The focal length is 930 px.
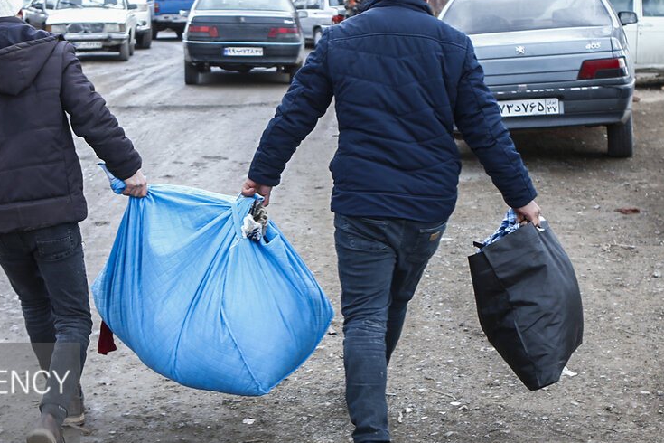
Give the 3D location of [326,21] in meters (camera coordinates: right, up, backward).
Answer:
(-0.13, 4.76, -21.95)

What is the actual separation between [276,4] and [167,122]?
4755mm

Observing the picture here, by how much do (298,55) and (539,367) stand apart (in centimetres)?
1181

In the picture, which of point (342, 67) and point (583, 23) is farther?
point (583, 23)

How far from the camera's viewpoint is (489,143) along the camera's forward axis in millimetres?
3078

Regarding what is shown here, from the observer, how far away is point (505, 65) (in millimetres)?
7986

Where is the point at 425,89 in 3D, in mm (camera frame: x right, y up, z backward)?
(299, 426, -3021)

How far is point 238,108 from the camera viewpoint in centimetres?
1214

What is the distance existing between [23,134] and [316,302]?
116 centimetres

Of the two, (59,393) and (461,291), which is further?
(461,291)

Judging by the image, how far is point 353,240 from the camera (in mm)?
3058

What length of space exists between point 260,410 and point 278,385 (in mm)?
252

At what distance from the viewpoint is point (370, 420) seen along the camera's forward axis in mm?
3014

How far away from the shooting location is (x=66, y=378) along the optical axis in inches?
123

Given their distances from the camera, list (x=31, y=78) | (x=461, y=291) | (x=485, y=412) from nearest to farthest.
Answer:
1. (x=31, y=78)
2. (x=485, y=412)
3. (x=461, y=291)

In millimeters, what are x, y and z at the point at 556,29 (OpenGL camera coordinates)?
(1978, 1699, -8320)

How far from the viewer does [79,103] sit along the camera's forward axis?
3057 mm

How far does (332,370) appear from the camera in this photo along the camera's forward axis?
4.07 metres

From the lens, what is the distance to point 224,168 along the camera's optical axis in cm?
829

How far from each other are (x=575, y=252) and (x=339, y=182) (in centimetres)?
329

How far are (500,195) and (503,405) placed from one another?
395 cm

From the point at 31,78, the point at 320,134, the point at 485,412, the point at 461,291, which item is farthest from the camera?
the point at 320,134
